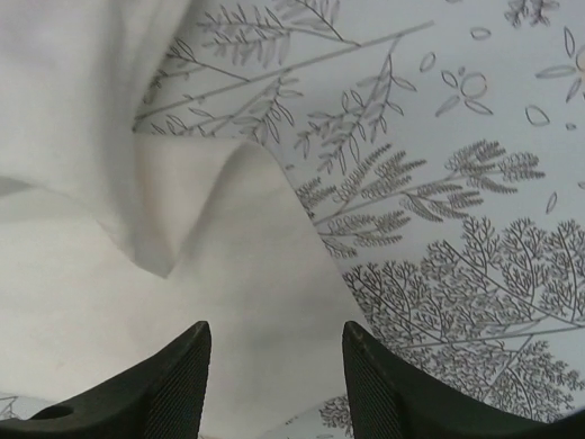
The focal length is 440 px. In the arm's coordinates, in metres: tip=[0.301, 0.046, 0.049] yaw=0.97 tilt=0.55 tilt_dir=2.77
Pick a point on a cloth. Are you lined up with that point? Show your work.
Cloth: at (80, 239)
Going straight down, the gripper lands at: (289, 291)
Error right in the picture: about -0.090 m
Error up in the picture: about 0.020 m
Picture right, in the arm's axes = (cos(yaw), sin(yaw)) = (cos(0.97), sin(0.97)) = (0.565, 0.825)
Picture up, in the arm's axes = (-sin(yaw), cos(yaw)) = (-0.825, 0.565)
Move = error right * picture right + error up * picture up = -0.090 * (0.565, 0.825) + 0.020 * (-0.825, 0.565) = (-0.067, -0.063) m
New position = tip + move = (0.301, 0.046) + (-0.067, -0.063) = (0.234, -0.017) m
Length of the move = sqrt((-0.067)^2 + (-0.063)^2) = 0.092 m
Lined up (within 0.02 m)? 0.092 >= 0.02, so no
